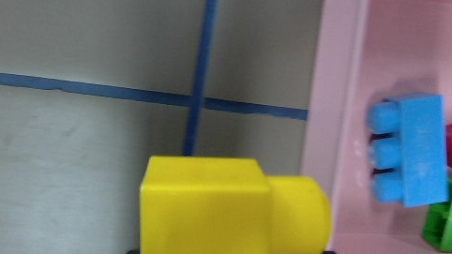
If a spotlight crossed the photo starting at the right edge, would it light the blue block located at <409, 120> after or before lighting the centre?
before
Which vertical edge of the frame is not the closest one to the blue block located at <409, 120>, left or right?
left
